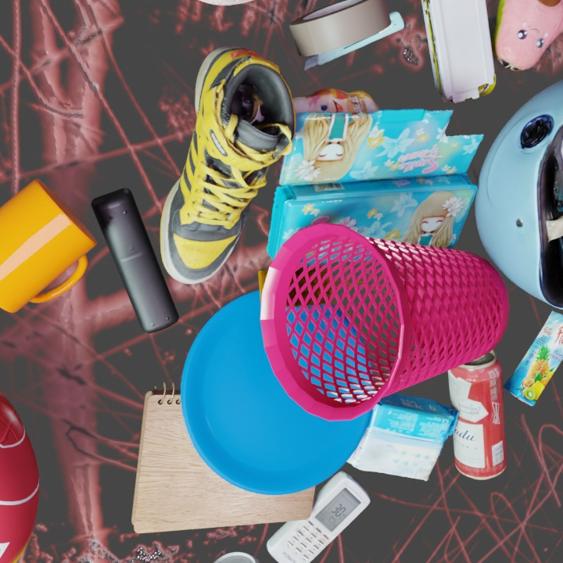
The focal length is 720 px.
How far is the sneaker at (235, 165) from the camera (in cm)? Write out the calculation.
Edge pixels: (252, 51), (191, 283)
Actual size parallel to the image plane: about 22.6 cm
Size in the image = sqrt((252 - 191)^2 + (283 - 51)^2) = 240 px
Depth = focal length * actual size / size in the image = 720 * 22.6 / 240 = 67.8 cm
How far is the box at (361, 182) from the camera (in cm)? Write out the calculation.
Edge pixels: (274, 193), (476, 186)
Actual size parallel to the image plane: about 21.1 cm
Size in the image = sqrt((476 - 274)^2 + (193 - 186)^2) = 202 px
Depth = focal length * actual size / size in the image = 720 * 21.1 / 202 = 75.2 cm
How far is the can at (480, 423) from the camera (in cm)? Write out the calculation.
Edge pixels: (475, 360), (482, 479)
Actual size parallel to the image plane: about 15.4 cm
Size in the image = sqrt((482 - 475)^2 + (479 - 360)^2) = 119 px
Depth = focal length * actual size / size in the image = 720 * 15.4 / 119 = 93.2 cm
